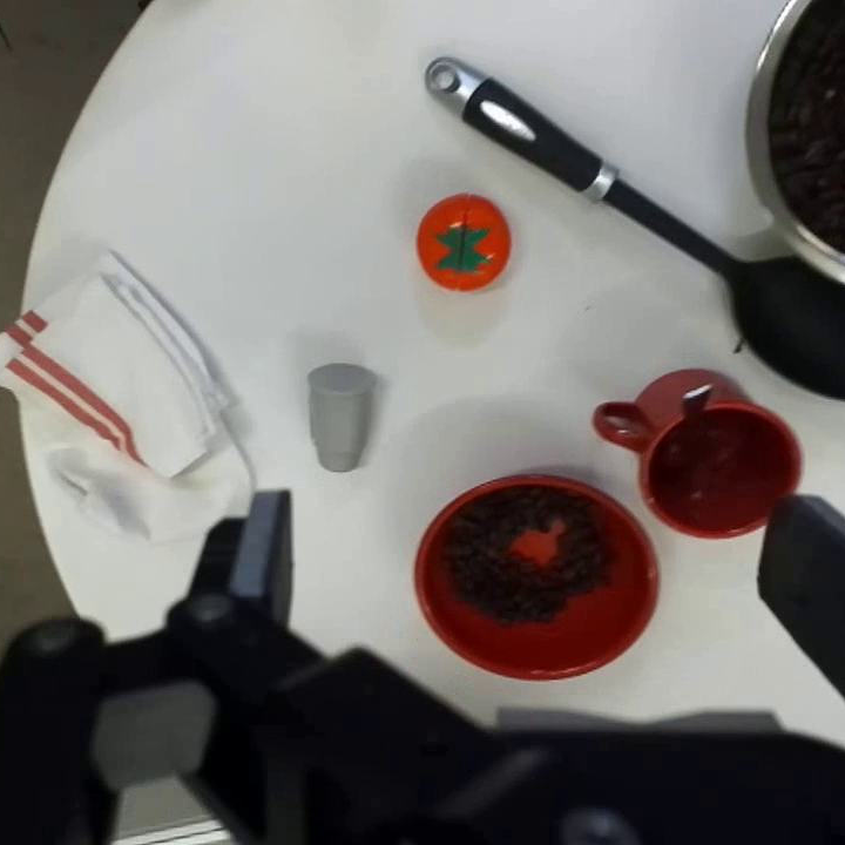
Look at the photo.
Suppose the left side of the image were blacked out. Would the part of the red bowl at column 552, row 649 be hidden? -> no
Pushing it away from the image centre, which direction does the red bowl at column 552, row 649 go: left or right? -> right
